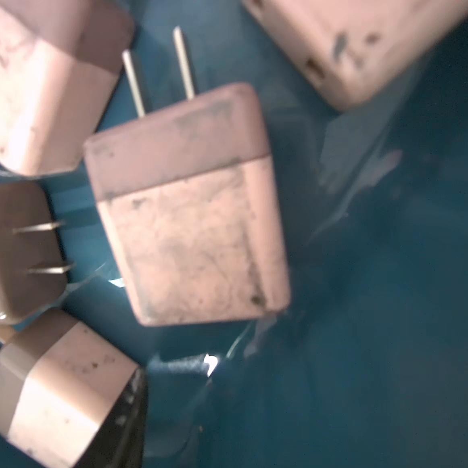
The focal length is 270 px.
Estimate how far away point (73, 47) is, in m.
0.067
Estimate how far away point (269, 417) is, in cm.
7.2
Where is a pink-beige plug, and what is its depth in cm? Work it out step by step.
Location: (180, 168)
Opposite edges: (95, 199), (272, 160)
Span in the image = √((272 − 95)² + (199 − 160)²) = 181 px
True span ≈ 4.4 cm
Distance = focal length × true span ÷ span in the image = 270 × 4.4 ÷ 181 = 6.6 cm
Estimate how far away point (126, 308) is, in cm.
12.0
